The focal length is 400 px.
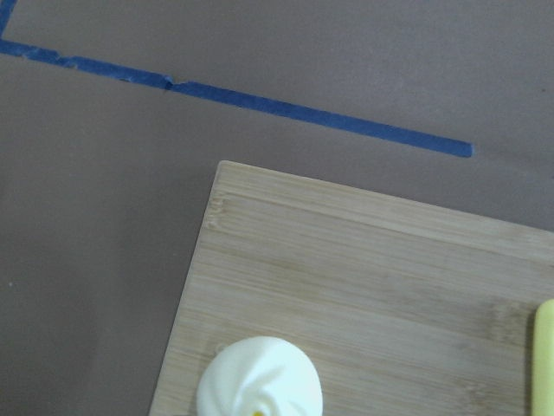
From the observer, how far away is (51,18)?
0.27 metres

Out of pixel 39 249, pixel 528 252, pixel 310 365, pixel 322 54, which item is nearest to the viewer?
pixel 310 365

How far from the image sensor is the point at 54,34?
271 millimetres

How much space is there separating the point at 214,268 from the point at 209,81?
0.12 meters

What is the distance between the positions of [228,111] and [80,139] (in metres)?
0.10

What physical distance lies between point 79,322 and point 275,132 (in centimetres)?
16.3

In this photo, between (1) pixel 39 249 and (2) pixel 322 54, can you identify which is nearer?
(1) pixel 39 249

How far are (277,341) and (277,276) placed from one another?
0.119 feet

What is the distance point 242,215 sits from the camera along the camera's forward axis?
0.23 m

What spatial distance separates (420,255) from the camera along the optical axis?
0.22 m

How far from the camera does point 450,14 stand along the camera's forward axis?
0.877 feet

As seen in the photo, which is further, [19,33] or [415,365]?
[19,33]

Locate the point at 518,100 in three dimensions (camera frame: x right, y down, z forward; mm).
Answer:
(153, -67, 254)

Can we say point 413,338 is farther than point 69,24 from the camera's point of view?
No

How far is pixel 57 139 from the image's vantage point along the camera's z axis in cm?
25.6

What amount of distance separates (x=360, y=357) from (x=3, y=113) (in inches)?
10.53

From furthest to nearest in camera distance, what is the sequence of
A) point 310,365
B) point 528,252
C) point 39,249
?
point 39,249, point 528,252, point 310,365

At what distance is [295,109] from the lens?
0.26 meters

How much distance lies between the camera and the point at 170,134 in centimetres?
25.5

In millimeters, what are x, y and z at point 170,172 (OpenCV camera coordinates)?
(-67, -22, 250)

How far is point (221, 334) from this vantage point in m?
0.21

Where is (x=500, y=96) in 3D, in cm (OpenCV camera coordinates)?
(14.2, -7.0, 25.5)

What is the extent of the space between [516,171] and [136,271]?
0.24 meters
